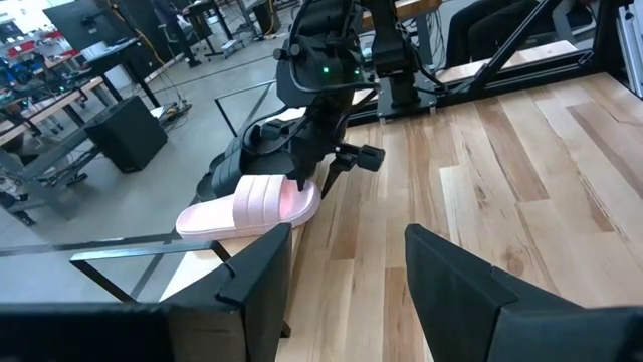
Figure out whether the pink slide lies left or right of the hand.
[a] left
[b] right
a
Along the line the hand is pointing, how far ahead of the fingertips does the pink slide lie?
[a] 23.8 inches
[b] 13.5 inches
b
